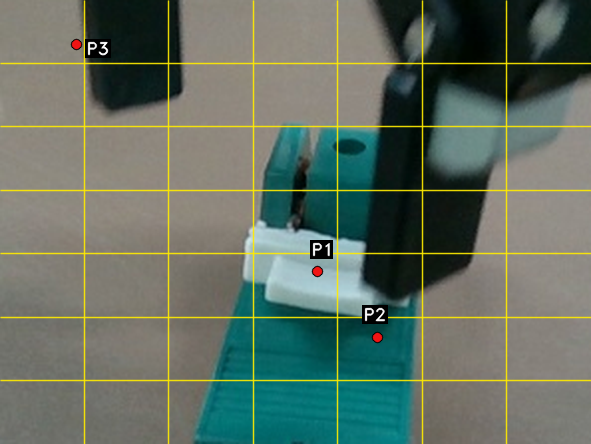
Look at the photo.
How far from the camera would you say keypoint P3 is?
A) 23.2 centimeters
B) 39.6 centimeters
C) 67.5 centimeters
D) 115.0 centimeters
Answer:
B) 39.6 centimeters
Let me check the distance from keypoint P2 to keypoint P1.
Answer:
2.2 centimeters
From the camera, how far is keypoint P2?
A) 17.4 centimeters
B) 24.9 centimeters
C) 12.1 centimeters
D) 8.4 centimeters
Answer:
A) 17.4 centimeters
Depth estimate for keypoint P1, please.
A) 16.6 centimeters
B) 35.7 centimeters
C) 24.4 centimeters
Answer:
A) 16.6 centimeters
